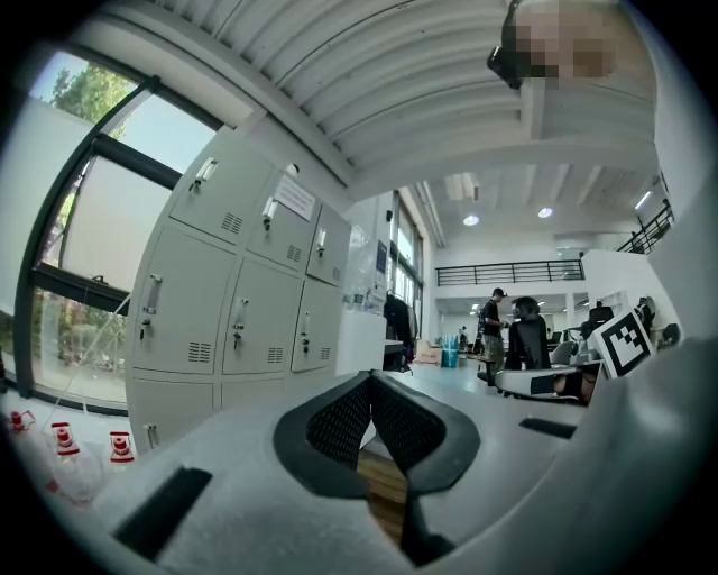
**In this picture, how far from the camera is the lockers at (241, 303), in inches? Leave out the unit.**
20.9

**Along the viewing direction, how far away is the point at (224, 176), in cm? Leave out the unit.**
45.5

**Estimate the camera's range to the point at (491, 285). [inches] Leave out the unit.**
202.9

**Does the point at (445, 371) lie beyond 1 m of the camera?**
Yes.

